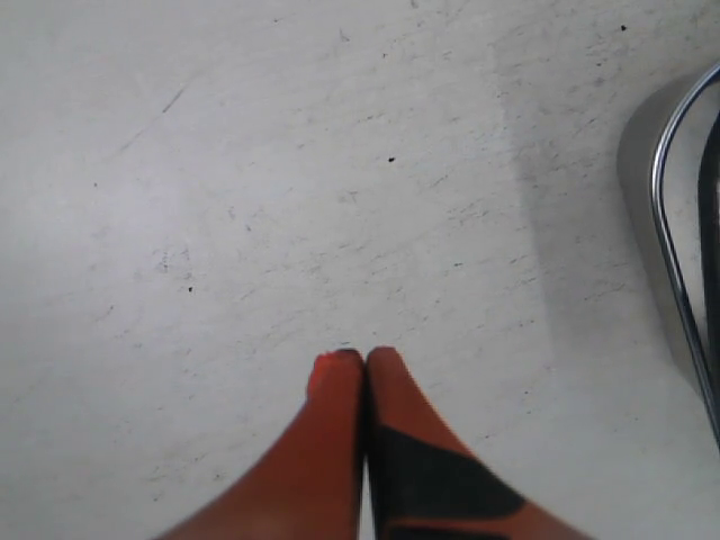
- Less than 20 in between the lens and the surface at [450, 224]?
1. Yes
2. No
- 1.
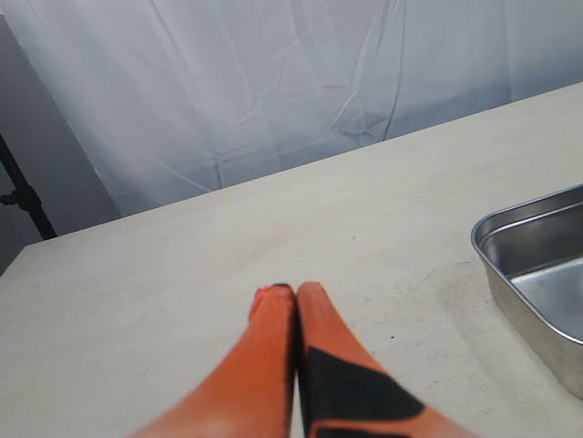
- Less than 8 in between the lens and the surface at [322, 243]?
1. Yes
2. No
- 2.
